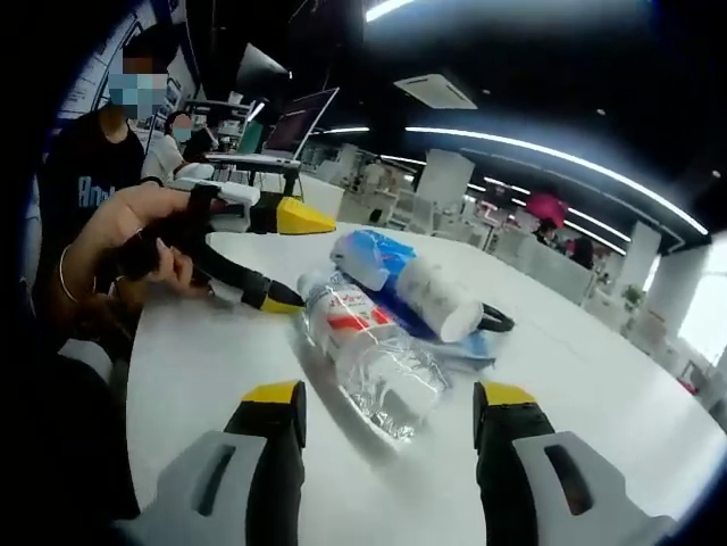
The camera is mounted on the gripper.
1. What width must the gripper clear to close on the bottle at pixel (392, 380)? No need to be exact.
6 cm
